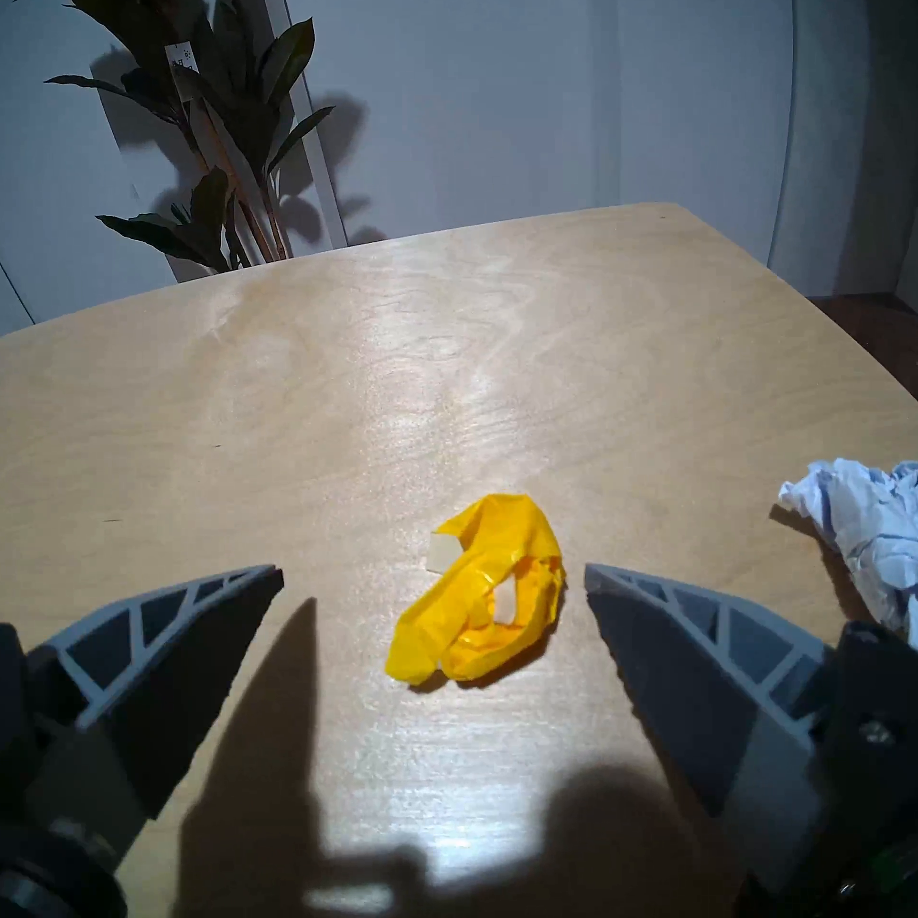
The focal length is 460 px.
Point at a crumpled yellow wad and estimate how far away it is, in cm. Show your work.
Location: (483, 591)
Edges: (452, 679), (528, 496)
Apparent size = √((528 - 452)² + (679 - 496)²) = 198 px
Actual size ≈ 4.6 cm
Distance from the camera = focal length · actual size / apparent size = 460 · 4.6 / 198 = 10.7 cm
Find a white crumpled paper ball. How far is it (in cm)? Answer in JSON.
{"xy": [888, 552], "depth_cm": 8.4}
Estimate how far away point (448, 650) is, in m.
0.099
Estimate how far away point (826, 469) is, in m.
0.110
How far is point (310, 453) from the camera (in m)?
0.180
